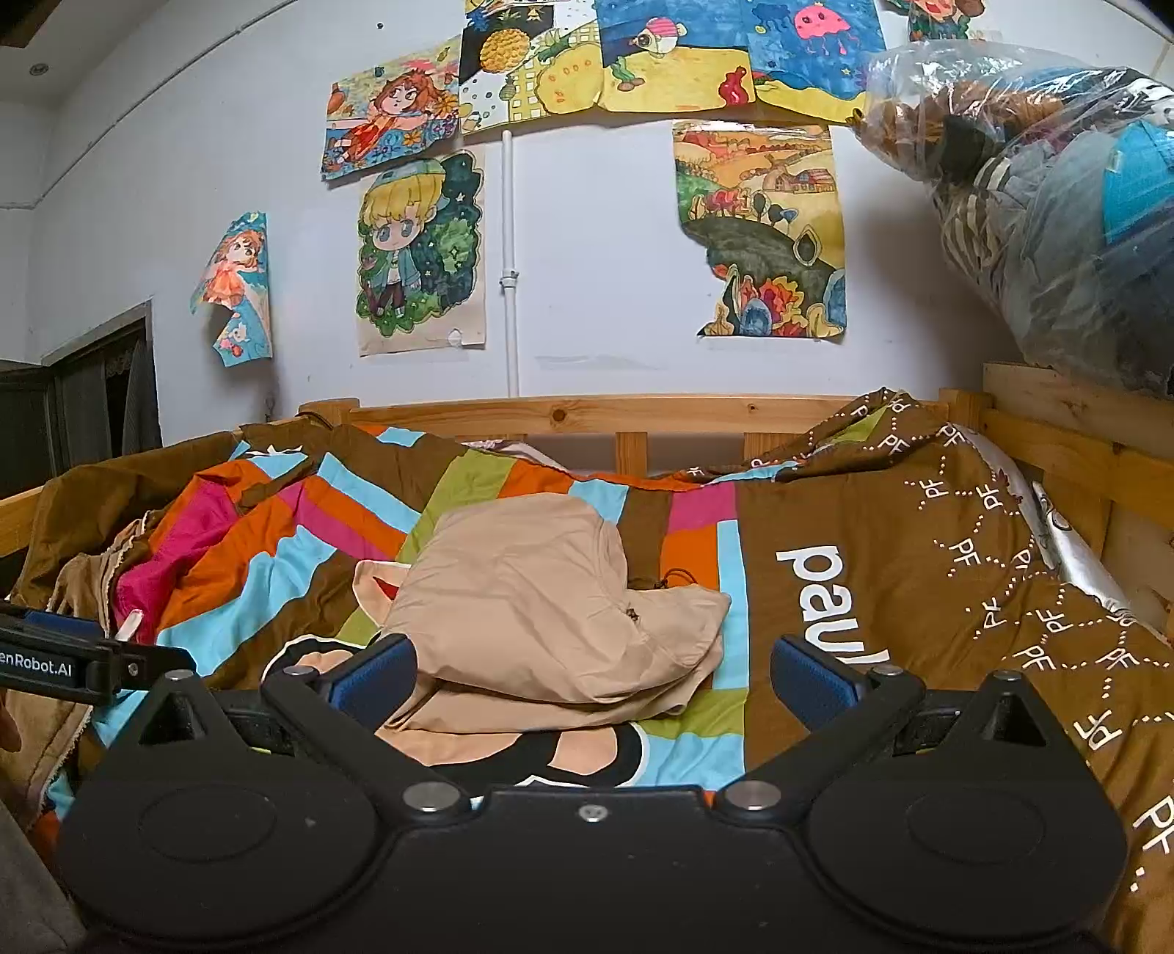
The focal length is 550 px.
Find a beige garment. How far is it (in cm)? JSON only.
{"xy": [519, 614], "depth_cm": 41.3}
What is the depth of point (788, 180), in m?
0.715
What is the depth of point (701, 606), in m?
0.471
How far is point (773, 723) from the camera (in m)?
0.371
